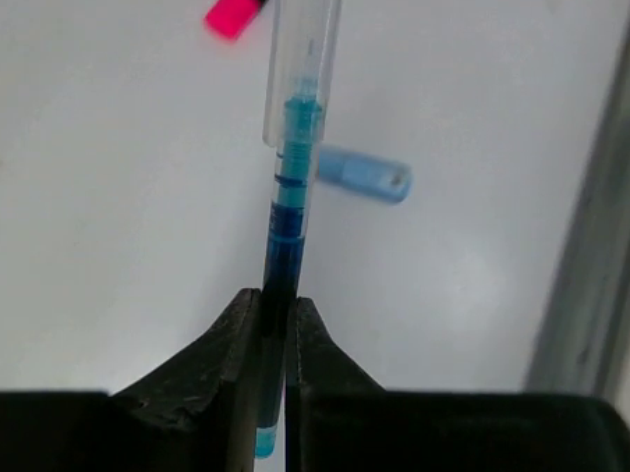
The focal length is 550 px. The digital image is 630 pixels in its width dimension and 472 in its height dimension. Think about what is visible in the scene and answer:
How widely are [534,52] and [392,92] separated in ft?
0.42

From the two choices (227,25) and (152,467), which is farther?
(227,25)

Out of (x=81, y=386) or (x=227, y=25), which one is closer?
(x=81, y=386)

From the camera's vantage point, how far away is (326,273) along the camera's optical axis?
1.207 feet

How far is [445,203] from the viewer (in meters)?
0.40

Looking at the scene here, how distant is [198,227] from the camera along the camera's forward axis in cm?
35.9

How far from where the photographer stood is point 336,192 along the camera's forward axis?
0.38 metres

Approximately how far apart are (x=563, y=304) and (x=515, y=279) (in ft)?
0.14

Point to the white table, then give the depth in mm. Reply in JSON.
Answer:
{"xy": [60, 74], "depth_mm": 366}

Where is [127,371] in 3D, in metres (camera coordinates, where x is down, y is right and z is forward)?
(0.083, -0.115, 0.330)

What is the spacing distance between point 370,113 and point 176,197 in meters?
0.15

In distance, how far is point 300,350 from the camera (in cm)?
10.1

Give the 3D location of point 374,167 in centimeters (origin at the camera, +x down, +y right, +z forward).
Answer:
(-4.7, 4.0, 37.8)

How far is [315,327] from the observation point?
116 mm

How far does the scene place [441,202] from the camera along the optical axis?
1.299ft

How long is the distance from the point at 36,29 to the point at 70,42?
24mm

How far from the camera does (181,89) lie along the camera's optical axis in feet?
1.25

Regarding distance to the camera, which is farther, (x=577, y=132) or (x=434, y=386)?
(x=577, y=132)

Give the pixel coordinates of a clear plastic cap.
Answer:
[308,32]
